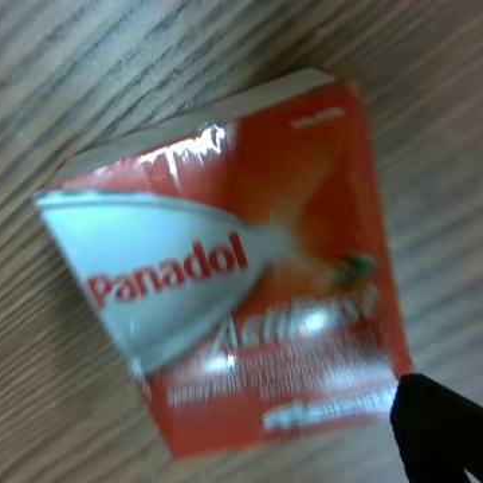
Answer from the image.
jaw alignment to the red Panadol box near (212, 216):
7 millimetres to the right and 37 millimetres up
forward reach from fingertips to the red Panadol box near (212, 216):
16 millimetres
